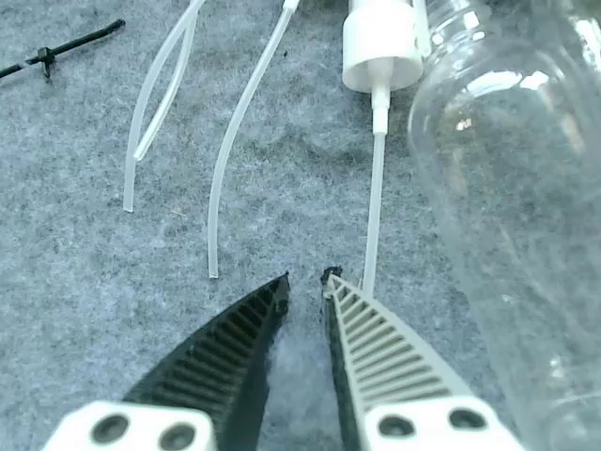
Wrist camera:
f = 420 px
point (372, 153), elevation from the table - 0 millimeters
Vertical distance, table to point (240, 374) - 47 millimeters
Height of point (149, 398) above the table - 59 millimeters
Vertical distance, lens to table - 134 millimeters
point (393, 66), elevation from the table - 18 millimeters
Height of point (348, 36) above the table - 16 millimeters
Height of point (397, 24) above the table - 20 millimeters
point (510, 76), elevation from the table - 16 millimeters
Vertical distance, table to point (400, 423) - 52 millimeters
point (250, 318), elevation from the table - 28 millimeters
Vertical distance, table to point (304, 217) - 0 millimeters
